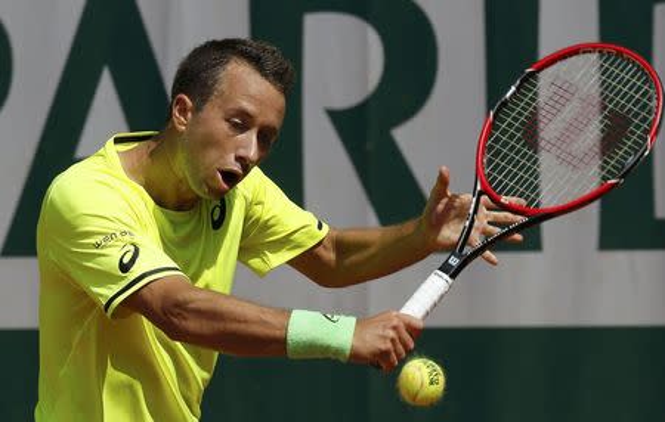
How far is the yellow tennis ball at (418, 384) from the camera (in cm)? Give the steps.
Endpoints: (421, 357), (421, 407)
Physical size ≈ 11.8 cm
Size in pixels = 407 − 357 = 50 px
Focal length ≈ 3060 px
Distance from the camera = focal length × physical size / size in pixels = 3060 × 11.8 / 50 = 722.2 cm
